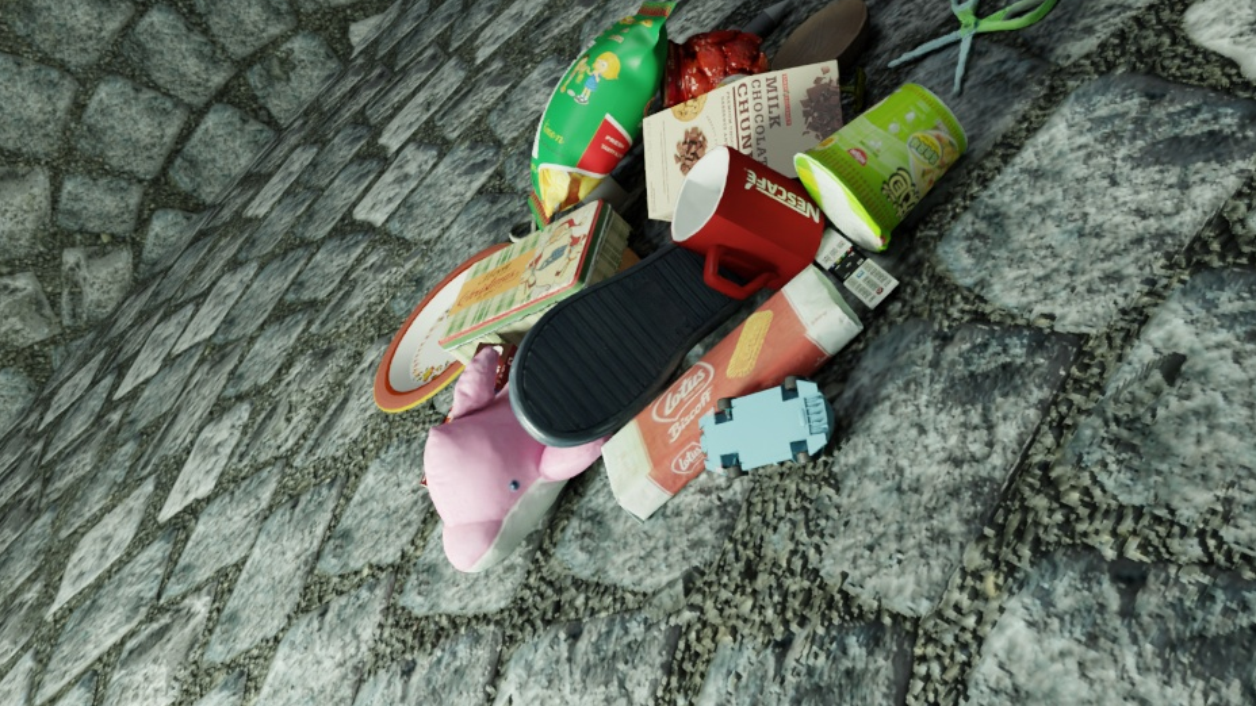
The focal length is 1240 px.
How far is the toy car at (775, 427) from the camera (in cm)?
86.6
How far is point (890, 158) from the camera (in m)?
0.907
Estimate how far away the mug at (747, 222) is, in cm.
99.4
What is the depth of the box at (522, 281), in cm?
120.5
